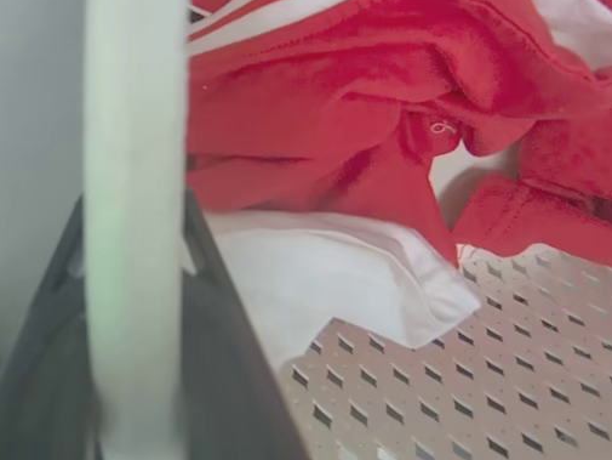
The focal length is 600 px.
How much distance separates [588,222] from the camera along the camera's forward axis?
284 mm

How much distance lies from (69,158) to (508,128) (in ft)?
0.96

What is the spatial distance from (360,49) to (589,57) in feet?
0.26

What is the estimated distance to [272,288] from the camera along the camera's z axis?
207 millimetres

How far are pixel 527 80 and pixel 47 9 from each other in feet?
1.04

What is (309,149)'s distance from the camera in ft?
0.69

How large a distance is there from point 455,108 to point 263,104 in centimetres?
7.0

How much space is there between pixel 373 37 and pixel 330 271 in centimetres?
8.1

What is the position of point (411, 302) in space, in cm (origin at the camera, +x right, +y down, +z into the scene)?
(3.6, 2.5, 22.9)

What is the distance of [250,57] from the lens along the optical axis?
20.6 centimetres

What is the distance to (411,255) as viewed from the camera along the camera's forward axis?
0.762 ft

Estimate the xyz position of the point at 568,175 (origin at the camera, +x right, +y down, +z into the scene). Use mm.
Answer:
(106, -24, 274)

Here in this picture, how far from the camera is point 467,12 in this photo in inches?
8.16

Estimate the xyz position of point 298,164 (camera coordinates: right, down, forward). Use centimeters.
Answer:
(-0.2, -2.3, 21.5)

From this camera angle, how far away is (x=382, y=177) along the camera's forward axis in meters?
0.23

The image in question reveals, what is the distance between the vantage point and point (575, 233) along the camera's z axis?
11.26 inches

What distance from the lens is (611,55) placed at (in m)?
0.23
